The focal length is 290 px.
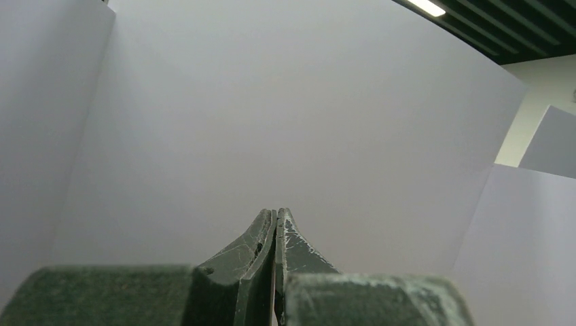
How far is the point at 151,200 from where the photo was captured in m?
0.717

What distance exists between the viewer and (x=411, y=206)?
2.891 feet

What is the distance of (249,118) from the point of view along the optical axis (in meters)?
0.720

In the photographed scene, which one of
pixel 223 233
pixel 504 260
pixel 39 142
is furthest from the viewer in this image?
pixel 504 260

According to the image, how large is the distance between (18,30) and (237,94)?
387mm

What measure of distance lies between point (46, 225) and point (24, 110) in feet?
0.923

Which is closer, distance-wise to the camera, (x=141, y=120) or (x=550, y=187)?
(x=141, y=120)

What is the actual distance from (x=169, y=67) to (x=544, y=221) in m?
1.055

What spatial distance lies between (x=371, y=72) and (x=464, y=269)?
2.393 feet

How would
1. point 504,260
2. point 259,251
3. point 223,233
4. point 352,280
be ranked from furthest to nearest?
point 504,260 > point 223,233 > point 259,251 > point 352,280

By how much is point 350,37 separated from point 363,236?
1.813 ft

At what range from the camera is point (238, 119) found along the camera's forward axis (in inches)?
28.18

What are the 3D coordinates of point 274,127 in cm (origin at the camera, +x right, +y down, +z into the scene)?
(-4.5, -9.8, 73.9)

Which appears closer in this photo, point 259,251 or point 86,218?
point 259,251

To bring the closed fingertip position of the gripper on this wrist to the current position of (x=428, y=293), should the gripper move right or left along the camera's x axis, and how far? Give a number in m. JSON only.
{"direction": "right", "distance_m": 0.022}

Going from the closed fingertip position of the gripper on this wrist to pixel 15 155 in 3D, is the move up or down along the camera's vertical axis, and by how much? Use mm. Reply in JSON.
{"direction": "up", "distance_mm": 42}

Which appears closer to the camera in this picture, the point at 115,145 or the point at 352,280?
the point at 352,280

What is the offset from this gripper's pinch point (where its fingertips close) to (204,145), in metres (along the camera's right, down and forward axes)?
(-0.207, -0.074, 0.566)

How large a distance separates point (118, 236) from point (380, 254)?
73.2cm

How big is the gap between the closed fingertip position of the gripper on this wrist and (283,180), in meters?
0.631

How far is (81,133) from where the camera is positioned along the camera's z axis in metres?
0.651

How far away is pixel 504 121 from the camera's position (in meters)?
0.884

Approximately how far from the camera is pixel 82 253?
70.8 centimetres

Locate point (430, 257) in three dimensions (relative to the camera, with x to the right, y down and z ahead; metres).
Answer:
(0.451, 0.297, 0.943)

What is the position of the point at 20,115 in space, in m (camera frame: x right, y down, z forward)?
(-0.440, -0.083, 0.469)

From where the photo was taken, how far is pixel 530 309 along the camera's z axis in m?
0.790

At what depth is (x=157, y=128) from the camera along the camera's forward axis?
0.682 m
